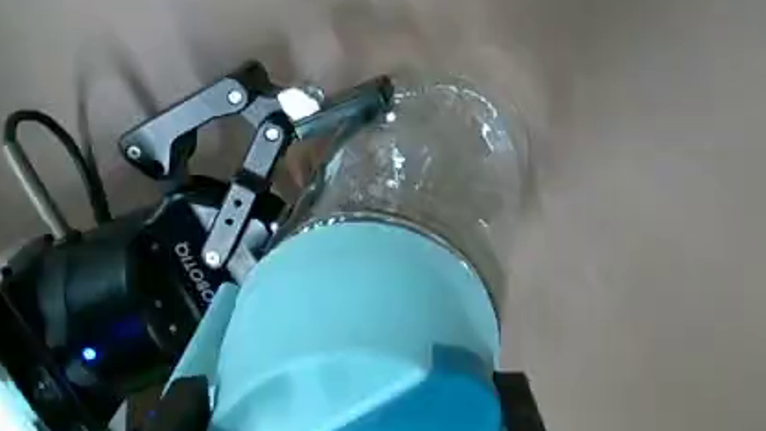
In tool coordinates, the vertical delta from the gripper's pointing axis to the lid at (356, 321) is 2.2 cm up.
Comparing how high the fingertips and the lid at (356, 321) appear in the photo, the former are lower.
